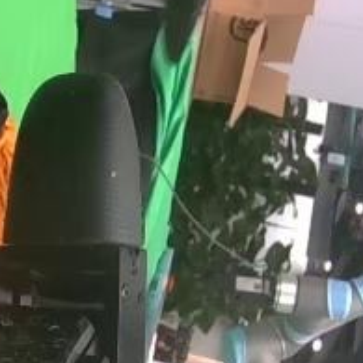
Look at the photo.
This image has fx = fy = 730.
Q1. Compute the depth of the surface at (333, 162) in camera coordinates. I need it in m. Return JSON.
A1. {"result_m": 5.719}

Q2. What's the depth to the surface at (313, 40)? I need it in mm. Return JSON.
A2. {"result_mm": 2880}

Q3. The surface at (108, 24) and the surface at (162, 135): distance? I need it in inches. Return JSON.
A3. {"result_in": 9.8}

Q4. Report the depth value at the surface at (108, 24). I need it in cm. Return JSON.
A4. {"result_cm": 139.1}

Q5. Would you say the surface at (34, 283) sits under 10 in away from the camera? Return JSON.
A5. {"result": true}

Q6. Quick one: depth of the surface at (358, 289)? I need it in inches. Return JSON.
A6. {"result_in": 56.8}

